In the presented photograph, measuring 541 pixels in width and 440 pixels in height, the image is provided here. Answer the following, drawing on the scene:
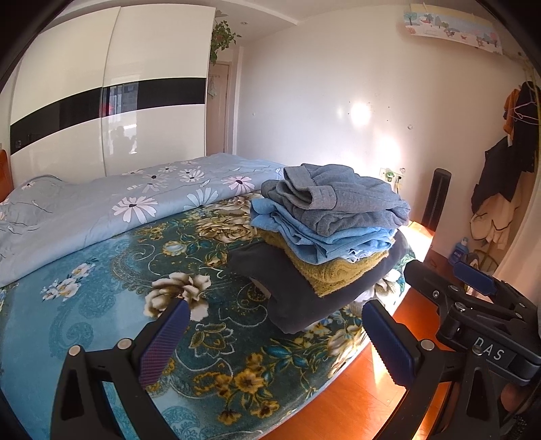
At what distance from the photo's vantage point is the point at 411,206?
1596 millimetres

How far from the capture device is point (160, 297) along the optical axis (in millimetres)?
384

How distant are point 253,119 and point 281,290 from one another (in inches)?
131.32

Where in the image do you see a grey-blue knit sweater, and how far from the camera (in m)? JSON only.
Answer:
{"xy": [342, 200], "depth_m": 0.275}

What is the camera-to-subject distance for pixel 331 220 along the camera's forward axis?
28.0 centimetres

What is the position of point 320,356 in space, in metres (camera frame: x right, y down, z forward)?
(0.079, 0.203, 0.308)

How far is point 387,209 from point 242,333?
36.1 cm

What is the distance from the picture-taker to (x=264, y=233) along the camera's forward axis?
1.447 feet

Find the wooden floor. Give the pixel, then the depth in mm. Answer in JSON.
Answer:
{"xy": [355, 399], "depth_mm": 542}

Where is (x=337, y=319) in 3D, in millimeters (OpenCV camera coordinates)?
(125, 160, 378)

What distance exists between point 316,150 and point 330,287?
2292 millimetres

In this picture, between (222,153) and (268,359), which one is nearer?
(268,359)

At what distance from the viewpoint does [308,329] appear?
14.02 inches

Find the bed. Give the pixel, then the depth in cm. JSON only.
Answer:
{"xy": [101, 305], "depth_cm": 33.5}

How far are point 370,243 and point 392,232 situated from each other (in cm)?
10.0

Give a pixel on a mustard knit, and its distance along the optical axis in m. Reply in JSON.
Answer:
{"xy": [338, 274], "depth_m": 0.298}

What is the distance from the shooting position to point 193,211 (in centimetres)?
77.0

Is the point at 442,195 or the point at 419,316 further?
the point at 442,195

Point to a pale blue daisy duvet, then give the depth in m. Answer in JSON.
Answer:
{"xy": [135, 203], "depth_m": 0.681}

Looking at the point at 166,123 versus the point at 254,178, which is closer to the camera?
the point at 254,178

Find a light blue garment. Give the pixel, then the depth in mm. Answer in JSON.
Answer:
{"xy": [304, 237], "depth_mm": 289}

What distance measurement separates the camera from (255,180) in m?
0.94

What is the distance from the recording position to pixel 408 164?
4.900 feet
